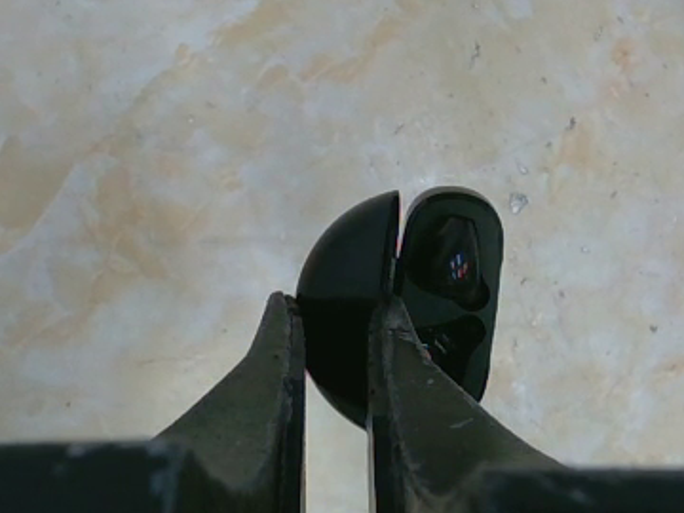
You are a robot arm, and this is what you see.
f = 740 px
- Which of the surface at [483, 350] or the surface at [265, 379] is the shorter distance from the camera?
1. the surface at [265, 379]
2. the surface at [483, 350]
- 1
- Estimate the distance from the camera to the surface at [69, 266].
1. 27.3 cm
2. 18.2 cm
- 1
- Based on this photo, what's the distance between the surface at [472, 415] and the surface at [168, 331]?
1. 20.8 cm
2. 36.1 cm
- 1
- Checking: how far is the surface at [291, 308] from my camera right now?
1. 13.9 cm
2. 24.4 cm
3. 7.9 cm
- 1
